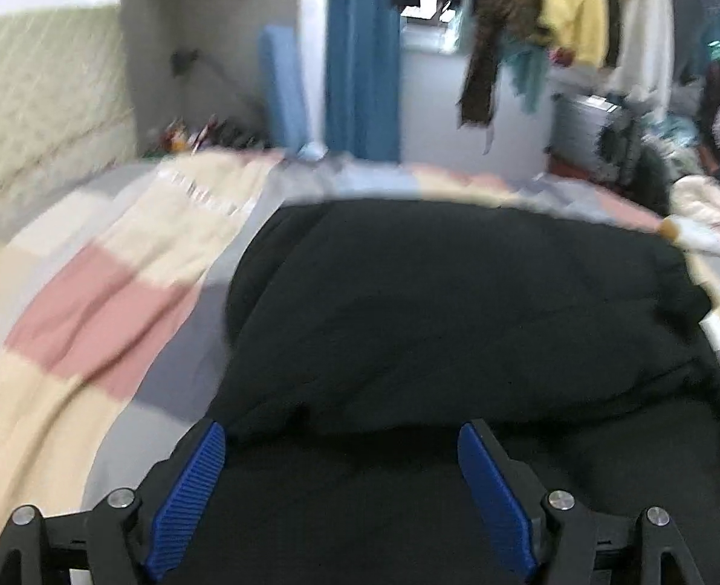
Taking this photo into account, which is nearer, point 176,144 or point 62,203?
point 62,203

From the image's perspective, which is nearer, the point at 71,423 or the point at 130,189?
the point at 71,423

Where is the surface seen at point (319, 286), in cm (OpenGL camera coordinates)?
(-2.3, 0.3, -21.5)

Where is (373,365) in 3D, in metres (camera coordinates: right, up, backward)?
(0.007, -0.038, -0.190)

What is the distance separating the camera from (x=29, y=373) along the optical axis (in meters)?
0.235

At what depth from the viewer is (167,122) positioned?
41.33 inches

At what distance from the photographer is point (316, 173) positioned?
0.718 metres

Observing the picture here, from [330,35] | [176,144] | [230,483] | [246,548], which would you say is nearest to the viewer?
[246,548]

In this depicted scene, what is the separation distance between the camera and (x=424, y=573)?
0.147 metres

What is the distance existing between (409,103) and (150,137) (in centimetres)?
144.4

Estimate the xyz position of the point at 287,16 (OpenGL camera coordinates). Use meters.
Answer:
(-0.222, 0.932, -0.972)

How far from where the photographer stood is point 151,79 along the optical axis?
2.882ft

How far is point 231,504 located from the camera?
179 millimetres

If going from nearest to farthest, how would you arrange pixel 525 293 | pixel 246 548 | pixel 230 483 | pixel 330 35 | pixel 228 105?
pixel 246 548 < pixel 230 483 < pixel 525 293 < pixel 228 105 < pixel 330 35

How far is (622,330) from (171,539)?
27.2 centimetres

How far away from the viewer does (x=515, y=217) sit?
0.842 feet

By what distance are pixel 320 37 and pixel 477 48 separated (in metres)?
0.733

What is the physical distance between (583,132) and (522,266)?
1.977 metres

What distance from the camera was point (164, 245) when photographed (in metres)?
0.455

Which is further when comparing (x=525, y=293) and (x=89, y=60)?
(x=89, y=60)

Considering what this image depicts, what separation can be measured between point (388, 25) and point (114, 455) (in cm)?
206.7

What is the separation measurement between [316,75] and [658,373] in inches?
64.54

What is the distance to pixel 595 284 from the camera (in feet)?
0.735
